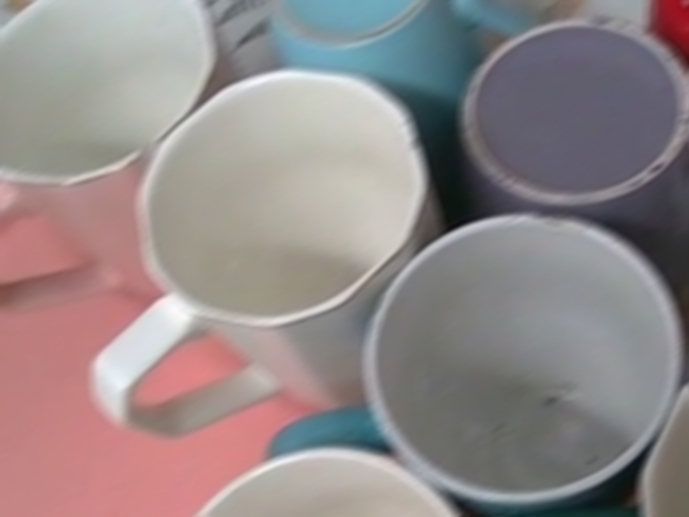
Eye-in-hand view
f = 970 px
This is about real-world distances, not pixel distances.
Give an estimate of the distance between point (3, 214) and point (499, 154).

15.6 cm

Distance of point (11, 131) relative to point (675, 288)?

23.4 cm

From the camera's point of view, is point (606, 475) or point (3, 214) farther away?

Point (3, 214)

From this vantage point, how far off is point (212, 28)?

31.8 cm

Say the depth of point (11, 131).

33.4 cm

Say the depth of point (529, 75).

31.4 cm

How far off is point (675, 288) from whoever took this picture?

34.4 cm

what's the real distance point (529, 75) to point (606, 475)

14.4 cm

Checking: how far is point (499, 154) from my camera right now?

30.2 cm

